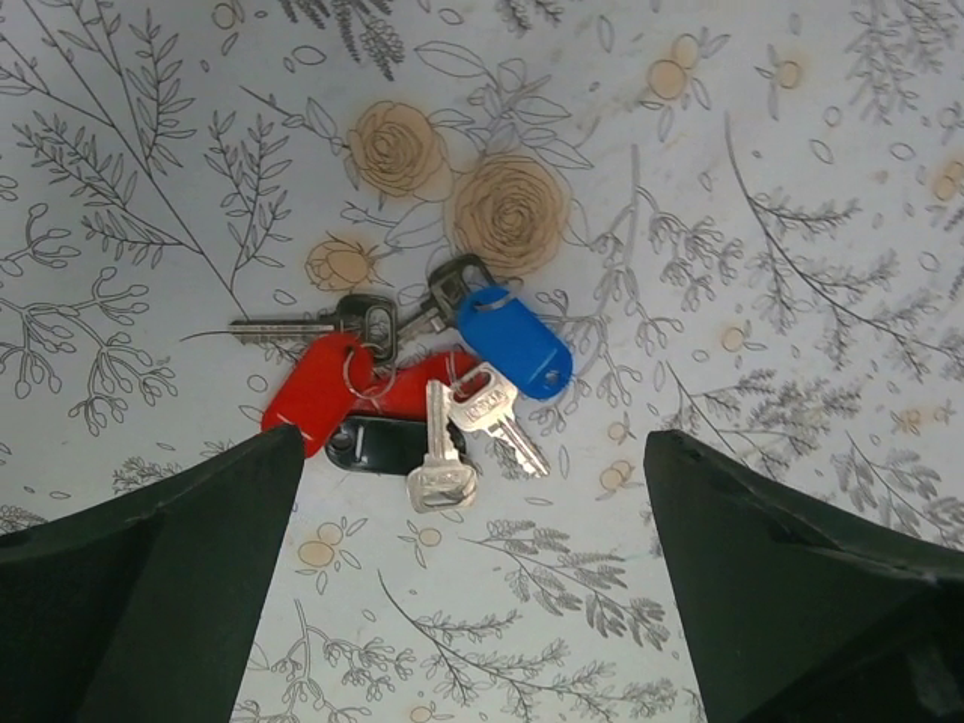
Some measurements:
If the blue tag at (506, 335) and the red key at (312, 399) got mixed up and traded places, where would the red key at (312, 399) sit relative to the blue tag at (506, 335) afterward, right or left?
a. right
b. left
a
If the arm is centered on the red key at (312, 399) and needs to be centered on the blue tag at (506, 335), does it move right or left in the camera view?
a. right
b. left
a
